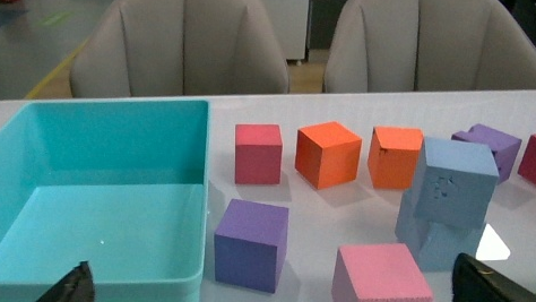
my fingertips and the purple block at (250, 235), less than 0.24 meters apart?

No

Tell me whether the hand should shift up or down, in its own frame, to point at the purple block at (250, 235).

Down

